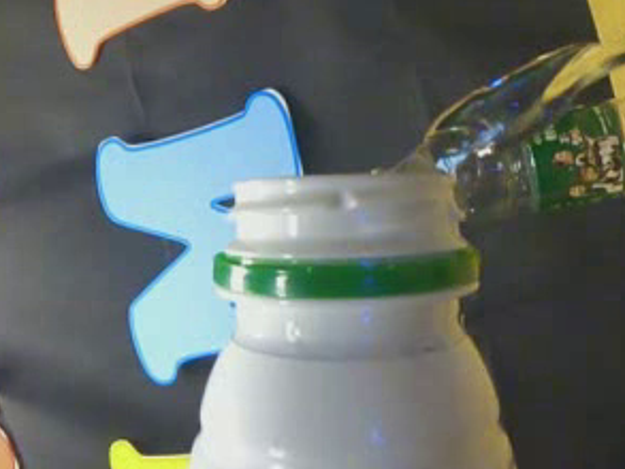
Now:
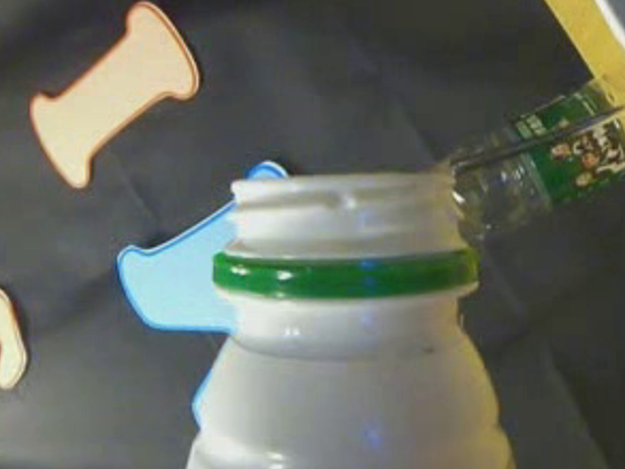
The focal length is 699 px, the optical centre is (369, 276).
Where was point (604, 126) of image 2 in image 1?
[612, 145]
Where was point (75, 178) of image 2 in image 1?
[80, 59]
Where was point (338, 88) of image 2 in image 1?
[364, 33]
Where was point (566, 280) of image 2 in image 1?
[524, 274]
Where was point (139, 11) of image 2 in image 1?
out of view
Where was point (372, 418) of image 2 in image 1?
moved
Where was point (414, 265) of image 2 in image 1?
moved
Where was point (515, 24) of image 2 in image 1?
[558, 16]
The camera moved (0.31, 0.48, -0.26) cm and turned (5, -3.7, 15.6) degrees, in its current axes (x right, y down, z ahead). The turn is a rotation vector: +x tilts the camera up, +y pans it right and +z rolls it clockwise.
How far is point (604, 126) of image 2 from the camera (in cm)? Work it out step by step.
In image 1: (612, 145)
Lens distortion: too large to triangulate
Estimated depth ~ 31.6 cm
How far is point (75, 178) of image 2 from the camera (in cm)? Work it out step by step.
In image 1: (80, 59)
Lens distortion: too large to triangulate
Estimated depth ~ 94.0 cm
